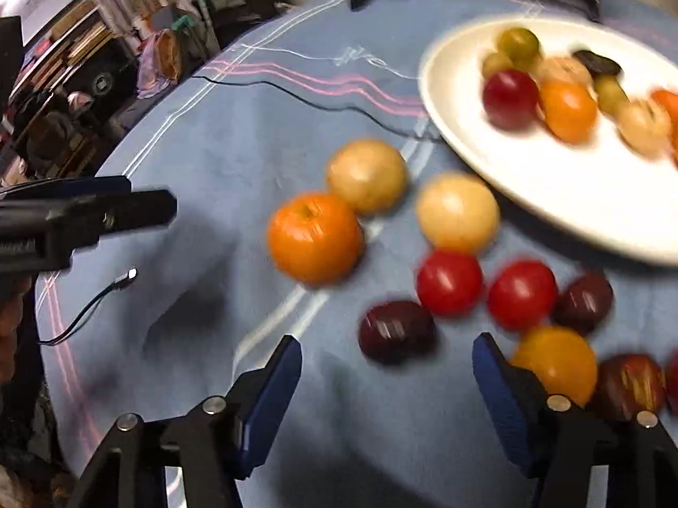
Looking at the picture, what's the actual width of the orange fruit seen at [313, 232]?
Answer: approx. 1.7 in
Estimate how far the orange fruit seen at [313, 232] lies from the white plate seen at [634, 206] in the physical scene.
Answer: approx. 6.9 in
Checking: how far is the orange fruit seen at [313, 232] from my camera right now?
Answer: approx. 5.6 in
